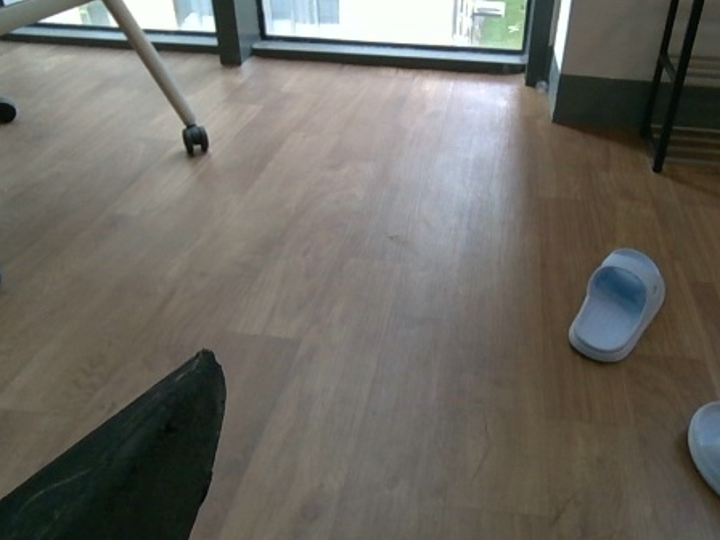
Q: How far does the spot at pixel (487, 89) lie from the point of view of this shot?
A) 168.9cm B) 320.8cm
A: A
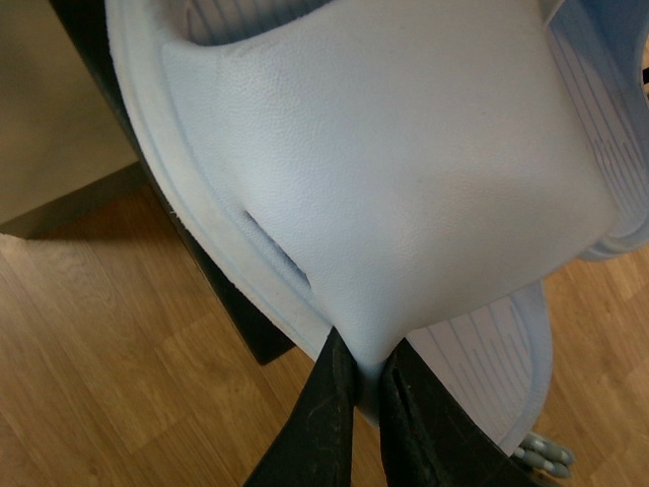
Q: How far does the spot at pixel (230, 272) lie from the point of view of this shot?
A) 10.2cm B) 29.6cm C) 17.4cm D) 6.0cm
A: A
